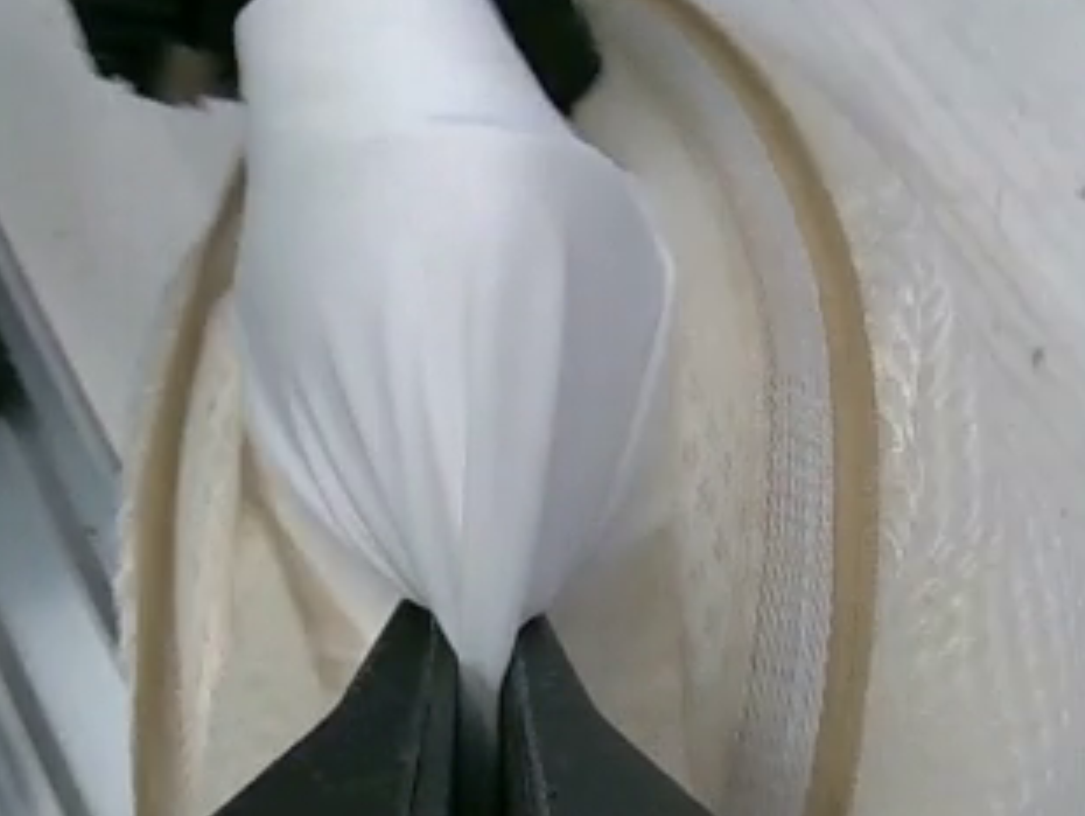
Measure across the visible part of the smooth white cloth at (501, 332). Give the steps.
Real span ≈ 4.5 cm
Edges: (238, 329), (665, 335)
Span in pixels = √((665 - 238)² + (335 - 329)²) = 427 px
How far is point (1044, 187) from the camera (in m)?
0.26
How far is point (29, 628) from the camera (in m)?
0.32
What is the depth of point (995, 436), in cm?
25.8
